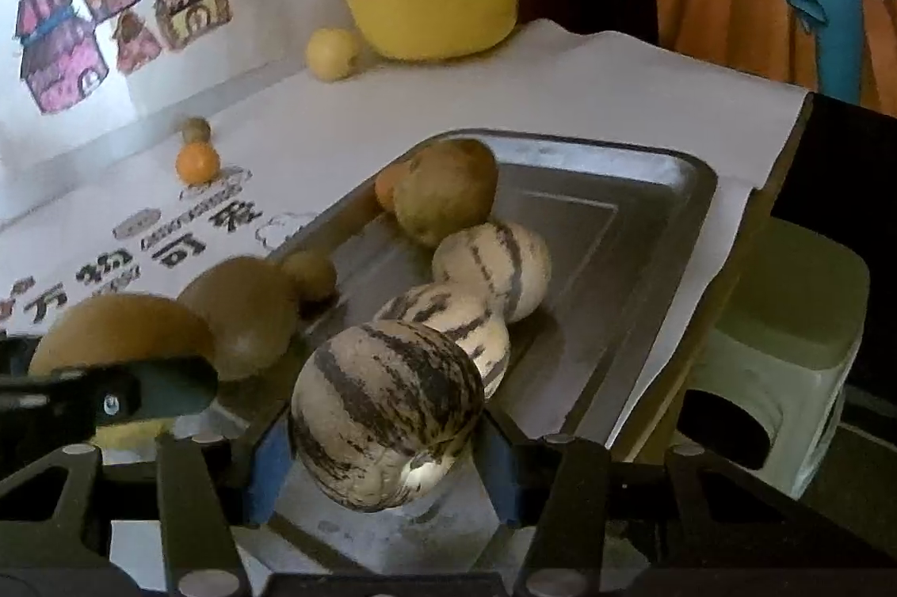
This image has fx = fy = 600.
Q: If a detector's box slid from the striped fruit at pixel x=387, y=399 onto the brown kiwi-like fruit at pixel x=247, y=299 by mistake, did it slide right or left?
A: left
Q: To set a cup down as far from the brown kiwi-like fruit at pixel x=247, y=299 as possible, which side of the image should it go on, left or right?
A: right
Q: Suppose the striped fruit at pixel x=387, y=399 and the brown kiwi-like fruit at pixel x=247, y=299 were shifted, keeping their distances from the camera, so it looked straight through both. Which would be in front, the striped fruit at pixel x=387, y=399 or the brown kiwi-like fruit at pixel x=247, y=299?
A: the striped fruit
